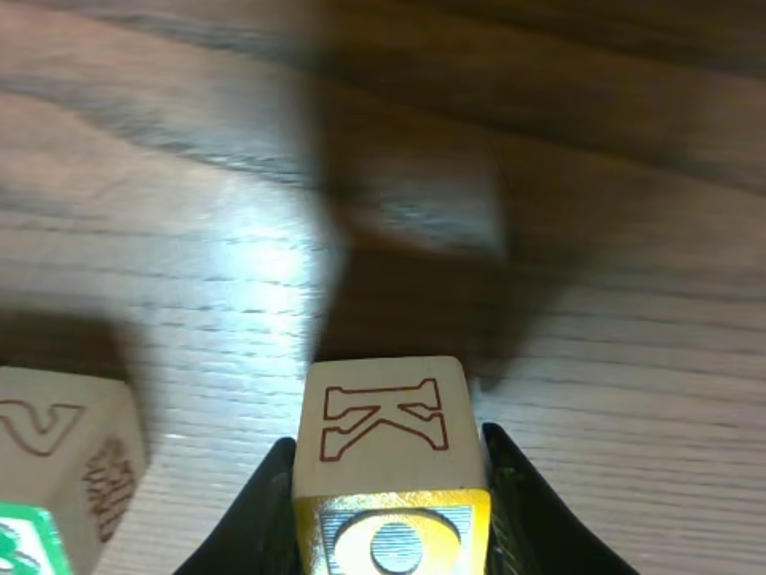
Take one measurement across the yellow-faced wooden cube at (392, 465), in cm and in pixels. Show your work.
Real span: about 2.9 cm
Endpoints: (294, 465), (482, 465)
Span in pixels = 482 - 294 = 188 px
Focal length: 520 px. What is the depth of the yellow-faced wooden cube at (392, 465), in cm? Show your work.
Distance = focal length * real span / span in pixels = 520 * 2.9 / 188 = 8.0 cm
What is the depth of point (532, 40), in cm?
7.1
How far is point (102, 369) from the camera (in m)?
0.11
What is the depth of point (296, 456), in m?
0.08
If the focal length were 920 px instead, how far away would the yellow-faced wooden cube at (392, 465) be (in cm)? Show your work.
Distance = focal length * real span / span in pixels = 920 * 2.9 / 188 = 14.2 cm
